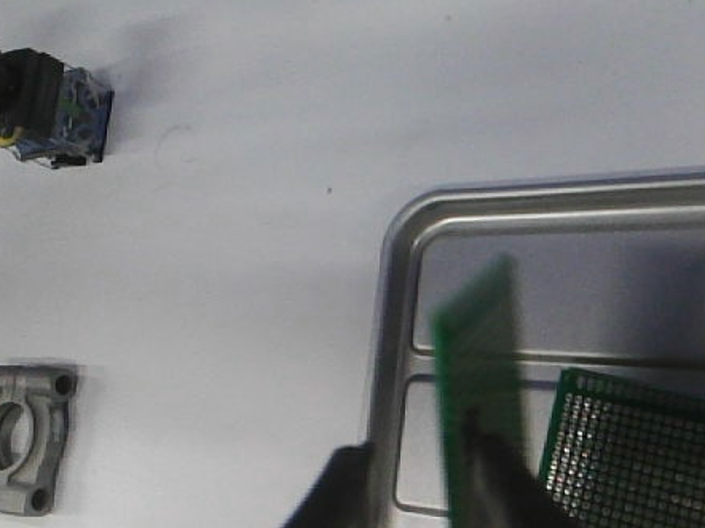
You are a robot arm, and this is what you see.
**Find which of point (662, 209) and point (335, 477) lies farther from the camera.**
point (662, 209)

**Out of point (110, 313) and point (581, 147), which one is the farther away?**
point (110, 313)

**Depth order question: does point (578, 144) come after point (128, 324) going away from the camera? Write 1 for yes and 0 for no.**
0

**Report the depth value at point (327, 457).**
9.6 in

